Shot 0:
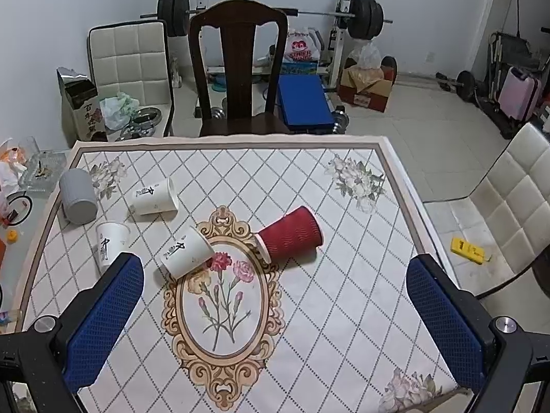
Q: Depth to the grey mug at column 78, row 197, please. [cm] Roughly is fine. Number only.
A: 60
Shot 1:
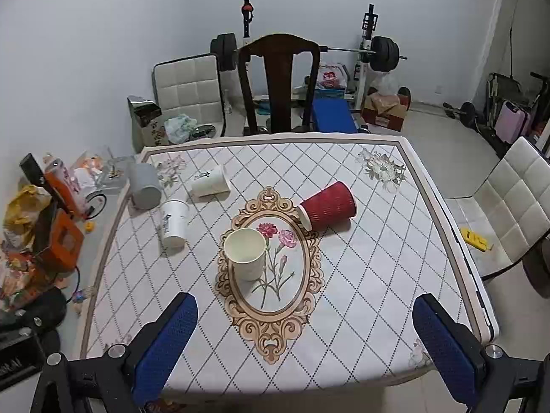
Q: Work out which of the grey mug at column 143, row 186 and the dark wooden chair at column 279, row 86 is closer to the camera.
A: grey mug
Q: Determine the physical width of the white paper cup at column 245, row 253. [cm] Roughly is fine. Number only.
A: 7
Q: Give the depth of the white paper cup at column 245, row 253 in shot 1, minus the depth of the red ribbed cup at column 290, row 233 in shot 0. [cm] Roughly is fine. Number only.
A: -13
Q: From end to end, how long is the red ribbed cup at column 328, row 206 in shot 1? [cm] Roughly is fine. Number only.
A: 12
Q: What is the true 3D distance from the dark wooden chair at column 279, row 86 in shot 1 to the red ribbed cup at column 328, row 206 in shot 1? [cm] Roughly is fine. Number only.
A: 101
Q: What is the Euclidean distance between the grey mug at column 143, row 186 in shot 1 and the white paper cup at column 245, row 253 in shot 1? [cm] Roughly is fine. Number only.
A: 36
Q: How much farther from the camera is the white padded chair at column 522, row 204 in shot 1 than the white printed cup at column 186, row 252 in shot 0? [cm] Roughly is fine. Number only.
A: 28
